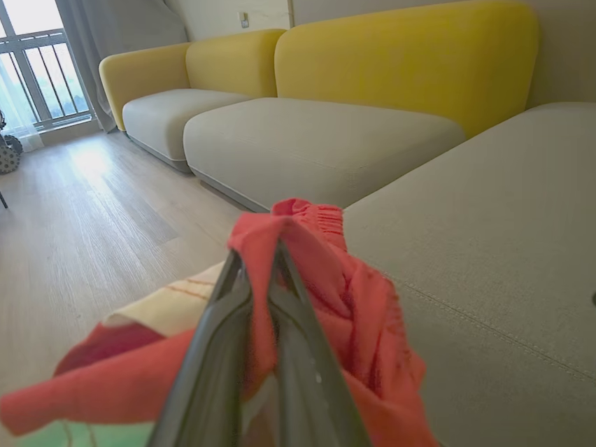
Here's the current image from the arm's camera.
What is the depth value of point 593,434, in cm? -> 37.0 cm.
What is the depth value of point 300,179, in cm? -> 101.1 cm.
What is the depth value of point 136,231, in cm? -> 143.8 cm.
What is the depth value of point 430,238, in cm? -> 54.7 cm.
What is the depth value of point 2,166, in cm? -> 243.8 cm.
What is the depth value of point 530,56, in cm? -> 114.0 cm.
